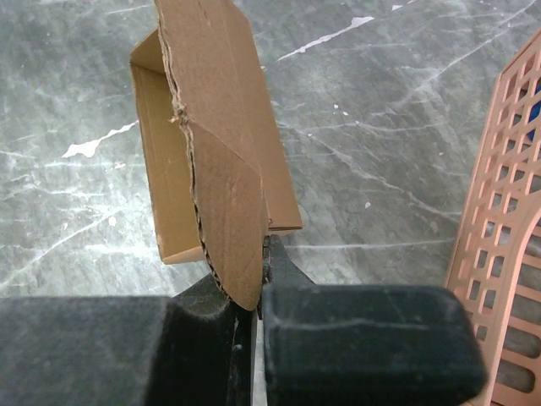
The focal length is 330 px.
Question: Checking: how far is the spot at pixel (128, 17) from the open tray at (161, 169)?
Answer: 20.7 centimeters

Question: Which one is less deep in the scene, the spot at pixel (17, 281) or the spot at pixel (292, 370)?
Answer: the spot at pixel (292, 370)

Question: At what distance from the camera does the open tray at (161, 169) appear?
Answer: 25.9 centimeters

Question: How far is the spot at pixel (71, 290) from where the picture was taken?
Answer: 28.9 centimeters

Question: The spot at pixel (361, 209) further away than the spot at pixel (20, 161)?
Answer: nope

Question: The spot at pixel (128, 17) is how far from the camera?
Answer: 35.2 centimeters

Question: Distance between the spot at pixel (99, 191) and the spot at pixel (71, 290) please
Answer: 9.1 centimeters

